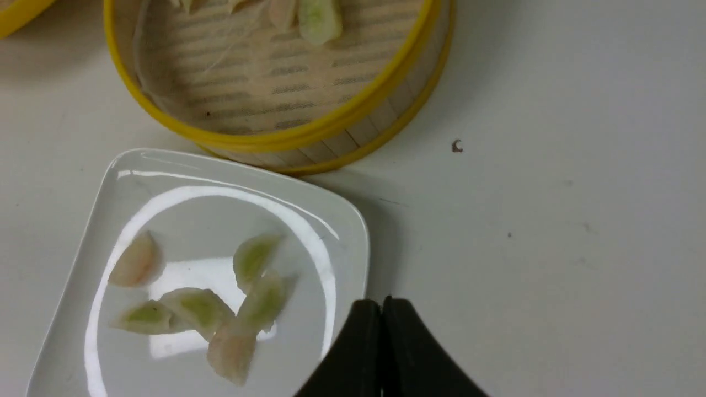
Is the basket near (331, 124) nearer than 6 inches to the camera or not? no
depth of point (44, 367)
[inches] around 16.1 inches
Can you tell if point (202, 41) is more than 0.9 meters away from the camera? no
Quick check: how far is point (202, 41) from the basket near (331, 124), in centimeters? around 14.7 centimeters
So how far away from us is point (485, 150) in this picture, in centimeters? around 38.0 centimeters
